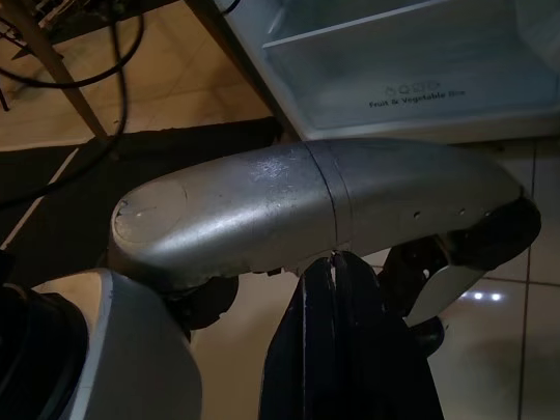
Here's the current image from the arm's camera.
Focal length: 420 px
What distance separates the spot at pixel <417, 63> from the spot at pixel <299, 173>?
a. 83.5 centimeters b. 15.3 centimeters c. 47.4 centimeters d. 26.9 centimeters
c
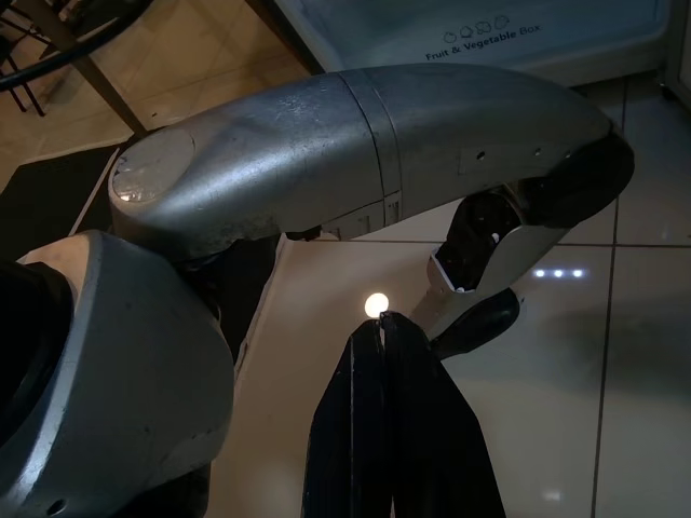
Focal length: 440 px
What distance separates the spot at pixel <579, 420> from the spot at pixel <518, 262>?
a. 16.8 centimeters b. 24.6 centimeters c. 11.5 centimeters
b
